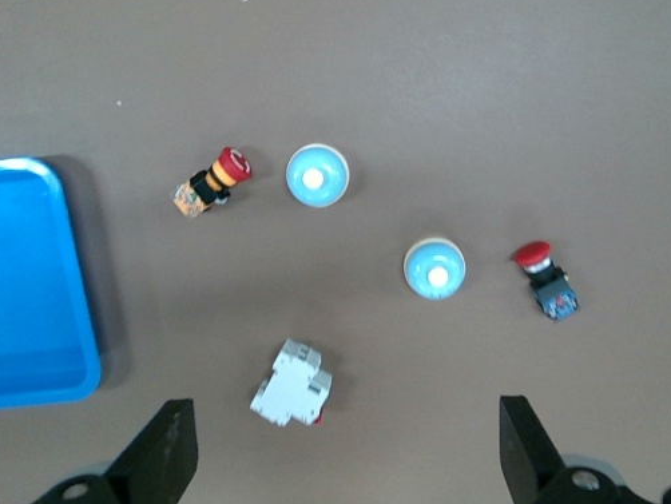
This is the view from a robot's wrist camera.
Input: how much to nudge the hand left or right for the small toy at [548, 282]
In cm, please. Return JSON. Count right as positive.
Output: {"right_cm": 18.5}
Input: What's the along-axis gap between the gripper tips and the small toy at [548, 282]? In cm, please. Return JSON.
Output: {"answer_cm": 35.8}
